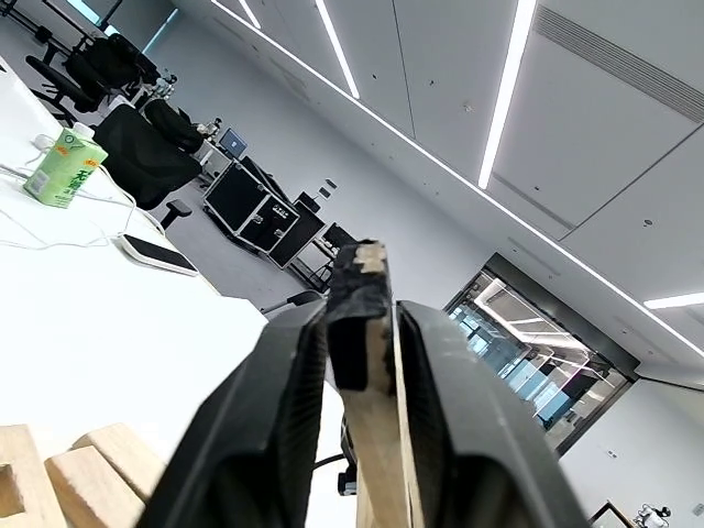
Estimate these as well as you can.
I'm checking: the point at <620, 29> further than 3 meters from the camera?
no
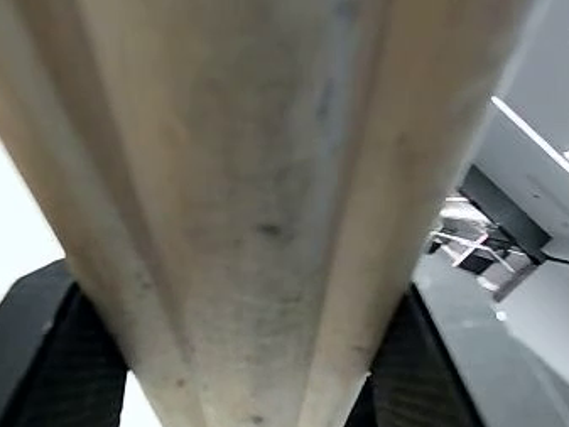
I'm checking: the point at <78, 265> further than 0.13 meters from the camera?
no
